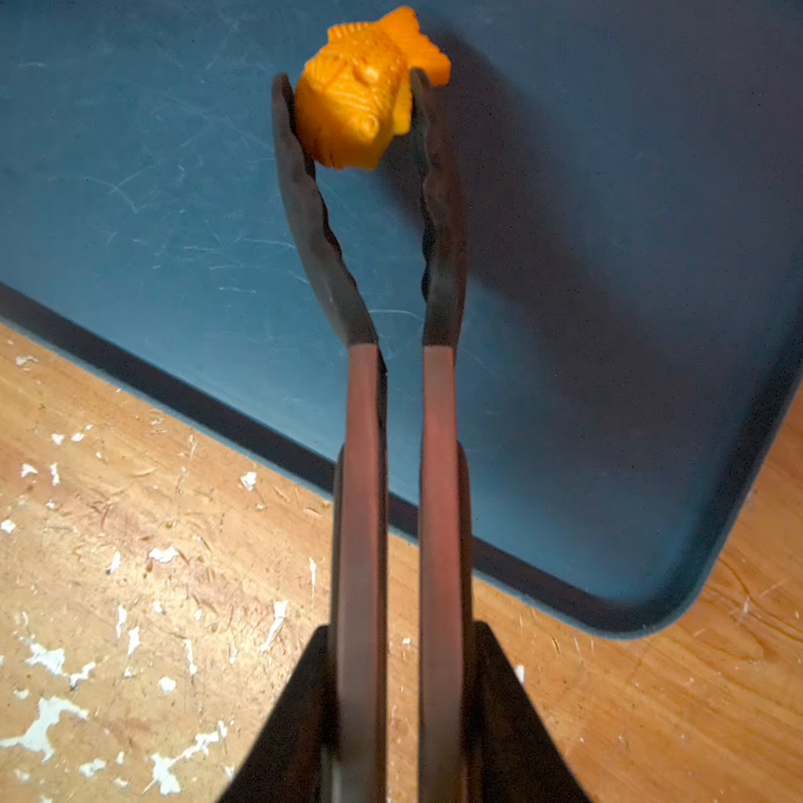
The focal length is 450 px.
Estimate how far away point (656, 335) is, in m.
0.185
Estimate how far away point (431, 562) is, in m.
0.080
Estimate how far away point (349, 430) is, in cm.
8.9
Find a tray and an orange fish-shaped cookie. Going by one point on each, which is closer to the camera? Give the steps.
Tray: at (52, 173), depth ≈ 18.0 cm
Orange fish-shaped cookie: at (357, 104), depth ≈ 13.6 cm
Depths: 13.6 < 18.0
Closer to the camera: orange fish-shaped cookie
